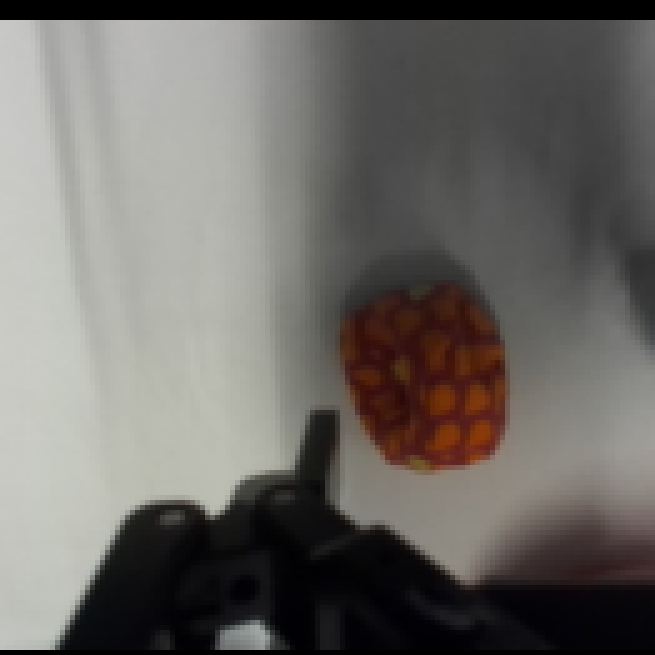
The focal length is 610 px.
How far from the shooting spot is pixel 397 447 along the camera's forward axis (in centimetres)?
22.6

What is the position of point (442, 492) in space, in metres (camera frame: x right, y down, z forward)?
(0.052, 0.075, 0.267)

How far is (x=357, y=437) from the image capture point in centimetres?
26.6

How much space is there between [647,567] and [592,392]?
9.1 cm

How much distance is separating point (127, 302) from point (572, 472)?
20.6 centimetres

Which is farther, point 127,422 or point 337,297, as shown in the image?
point 127,422

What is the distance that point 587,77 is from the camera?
225 mm

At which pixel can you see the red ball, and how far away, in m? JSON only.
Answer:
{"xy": [432, 377], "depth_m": 0.203}

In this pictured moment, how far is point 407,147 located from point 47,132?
14.2cm

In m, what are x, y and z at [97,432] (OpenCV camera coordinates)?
(-0.100, 0.047, 0.279)

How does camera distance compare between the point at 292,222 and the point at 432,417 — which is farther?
the point at 292,222

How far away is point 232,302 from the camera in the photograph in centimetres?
26.0

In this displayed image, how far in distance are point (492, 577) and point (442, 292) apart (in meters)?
0.14

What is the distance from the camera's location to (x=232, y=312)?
10.26 inches

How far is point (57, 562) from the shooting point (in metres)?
0.29

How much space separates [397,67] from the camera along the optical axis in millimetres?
233

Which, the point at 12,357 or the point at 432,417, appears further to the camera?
the point at 12,357

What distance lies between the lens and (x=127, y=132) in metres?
0.25
